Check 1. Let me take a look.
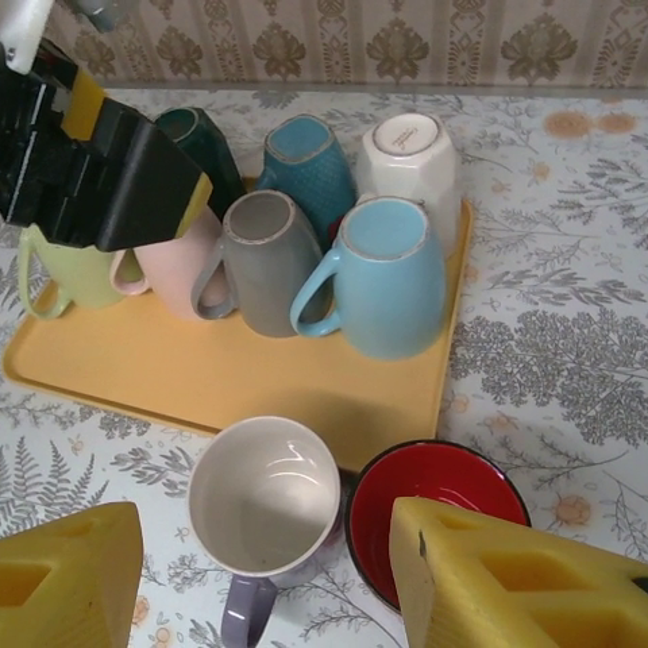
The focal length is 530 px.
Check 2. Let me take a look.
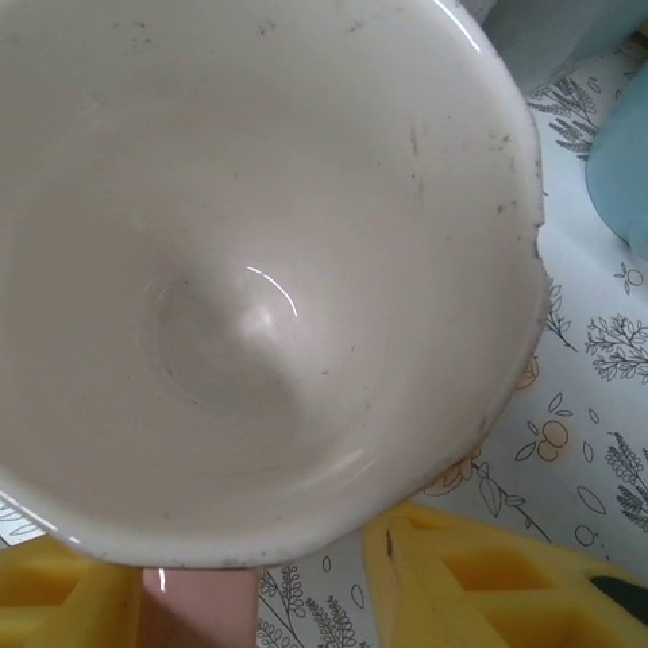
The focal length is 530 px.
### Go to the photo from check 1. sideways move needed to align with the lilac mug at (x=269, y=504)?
0.007 m right.

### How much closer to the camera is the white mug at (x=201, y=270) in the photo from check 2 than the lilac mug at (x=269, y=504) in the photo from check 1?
0.208 m.

